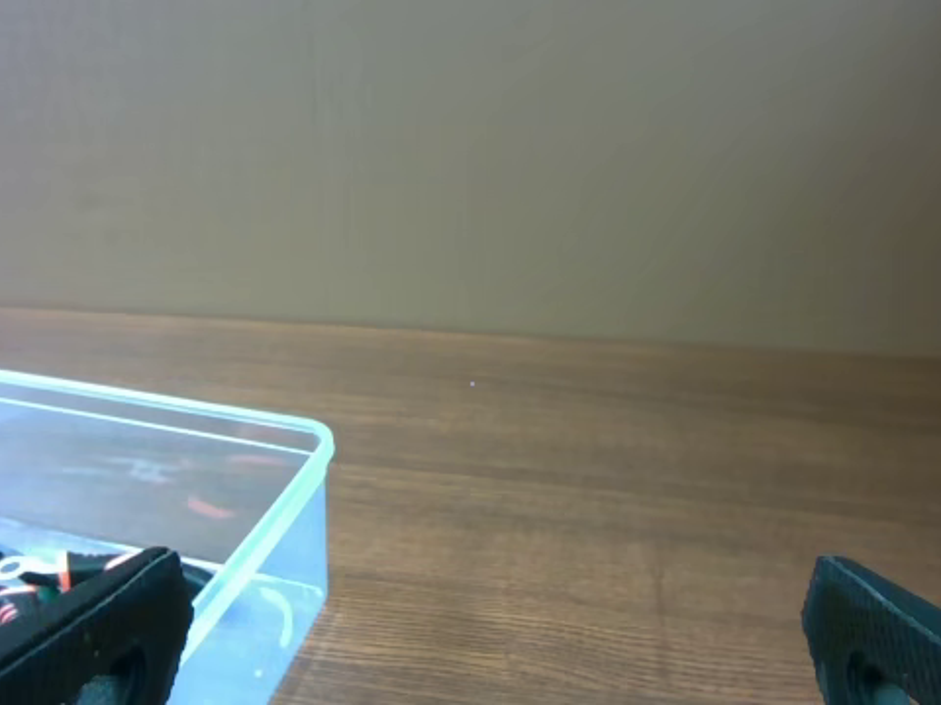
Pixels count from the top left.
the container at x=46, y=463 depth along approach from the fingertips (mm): 222
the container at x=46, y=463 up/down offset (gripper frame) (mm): down 133
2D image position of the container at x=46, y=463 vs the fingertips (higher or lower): higher
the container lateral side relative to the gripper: left
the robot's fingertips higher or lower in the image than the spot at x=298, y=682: higher
